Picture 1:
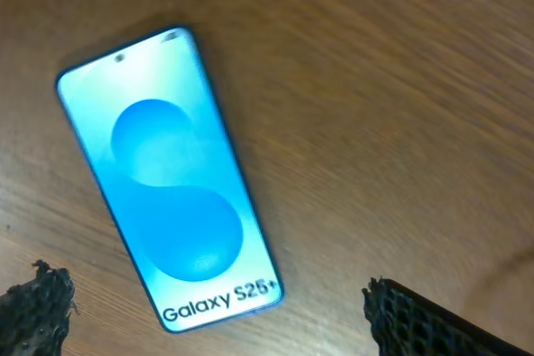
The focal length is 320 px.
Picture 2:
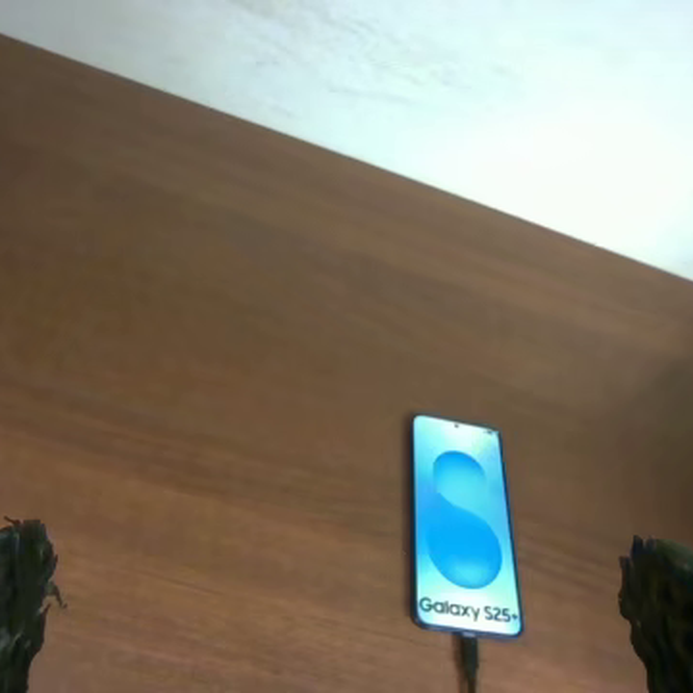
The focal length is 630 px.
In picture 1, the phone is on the left.
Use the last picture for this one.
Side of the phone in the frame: right.
